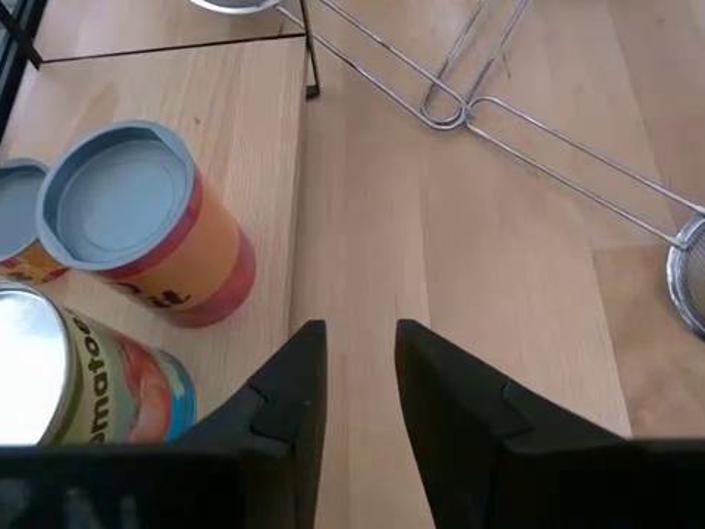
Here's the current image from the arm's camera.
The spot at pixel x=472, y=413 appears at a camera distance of 7 cm.
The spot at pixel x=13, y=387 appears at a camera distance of 14 cm.
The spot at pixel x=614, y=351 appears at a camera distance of 26 cm.
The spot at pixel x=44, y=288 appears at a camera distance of 26 cm.
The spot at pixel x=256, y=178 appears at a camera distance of 27 cm.
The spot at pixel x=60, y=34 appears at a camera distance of 41 cm.
